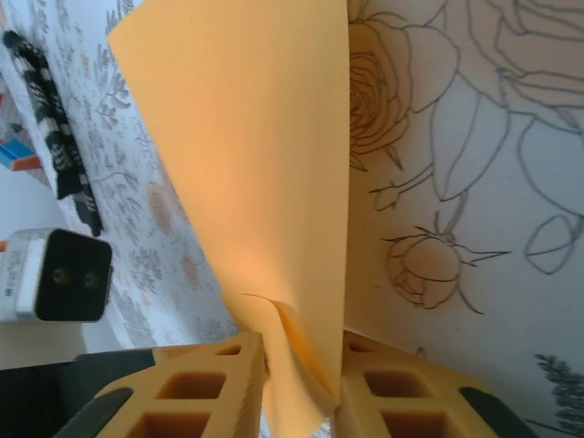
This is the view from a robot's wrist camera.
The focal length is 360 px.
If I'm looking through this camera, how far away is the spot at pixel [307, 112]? 7.9 centimeters.
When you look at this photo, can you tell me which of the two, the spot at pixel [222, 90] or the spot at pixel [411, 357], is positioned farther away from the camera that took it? The spot at pixel [222, 90].
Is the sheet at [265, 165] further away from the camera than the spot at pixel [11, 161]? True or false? False.
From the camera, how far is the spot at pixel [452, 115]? 6.1 centimeters.
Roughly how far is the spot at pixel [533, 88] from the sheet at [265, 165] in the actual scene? 6.2 centimeters.
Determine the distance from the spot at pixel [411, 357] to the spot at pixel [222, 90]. 8.2 centimeters.
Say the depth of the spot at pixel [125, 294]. 36.3 centimeters.
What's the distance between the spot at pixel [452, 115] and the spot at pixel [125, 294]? 37.3 centimeters.
